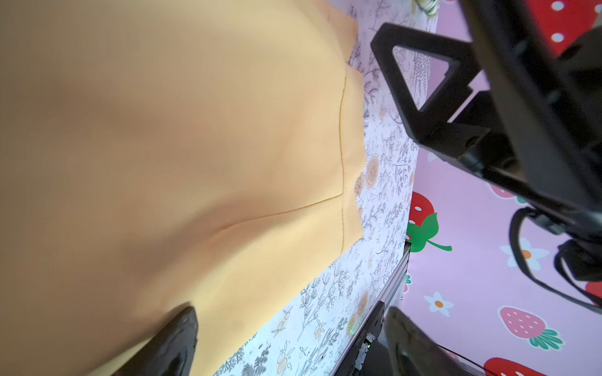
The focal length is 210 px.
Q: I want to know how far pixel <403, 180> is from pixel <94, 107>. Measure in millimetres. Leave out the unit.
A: 421
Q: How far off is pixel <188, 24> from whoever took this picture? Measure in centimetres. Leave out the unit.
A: 8
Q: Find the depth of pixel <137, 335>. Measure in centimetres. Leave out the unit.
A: 8
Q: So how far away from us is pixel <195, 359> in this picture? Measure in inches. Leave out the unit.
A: 4
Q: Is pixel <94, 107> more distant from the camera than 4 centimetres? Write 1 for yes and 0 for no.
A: 1
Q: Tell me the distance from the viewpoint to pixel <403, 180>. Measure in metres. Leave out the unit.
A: 0.39
